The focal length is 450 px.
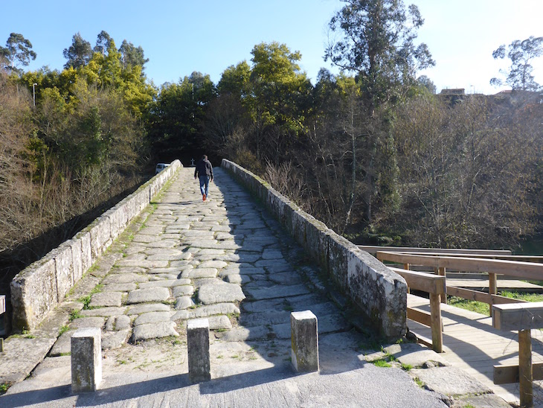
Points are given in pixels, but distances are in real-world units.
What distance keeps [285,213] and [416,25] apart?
2611cm

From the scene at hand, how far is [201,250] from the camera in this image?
8016mm

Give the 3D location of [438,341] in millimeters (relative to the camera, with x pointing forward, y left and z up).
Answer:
(4488, -1657, -1361)

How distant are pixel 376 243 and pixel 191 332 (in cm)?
2407

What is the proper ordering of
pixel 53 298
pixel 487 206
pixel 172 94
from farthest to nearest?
pixel 172 94, pixel 487 206, pixel 53 298

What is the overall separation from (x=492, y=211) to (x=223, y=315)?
71.7 ft

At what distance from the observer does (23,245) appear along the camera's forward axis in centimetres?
2172

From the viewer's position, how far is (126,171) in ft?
121

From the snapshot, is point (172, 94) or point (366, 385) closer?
point (366, 385)

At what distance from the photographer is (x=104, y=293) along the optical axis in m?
5.75

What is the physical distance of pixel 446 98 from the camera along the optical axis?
1436 inches

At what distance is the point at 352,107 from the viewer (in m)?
30.5

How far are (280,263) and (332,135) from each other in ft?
88.5

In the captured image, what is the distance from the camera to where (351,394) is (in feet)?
10.4

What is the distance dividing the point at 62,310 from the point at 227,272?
2.37m

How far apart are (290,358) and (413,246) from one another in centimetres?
2033

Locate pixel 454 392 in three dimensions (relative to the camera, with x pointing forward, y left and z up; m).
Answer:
(3.17, -1.28, -1.32)

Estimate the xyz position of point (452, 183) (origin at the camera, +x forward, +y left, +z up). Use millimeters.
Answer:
(23266, -9314, 1052)

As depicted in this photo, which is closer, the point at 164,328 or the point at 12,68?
the point at 164,328

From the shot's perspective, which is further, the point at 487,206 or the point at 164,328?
the point at 487,206

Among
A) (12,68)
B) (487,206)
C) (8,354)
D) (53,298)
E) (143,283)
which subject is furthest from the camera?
(12,68)

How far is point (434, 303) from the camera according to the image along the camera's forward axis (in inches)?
175

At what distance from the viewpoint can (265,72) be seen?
3875 centimetres
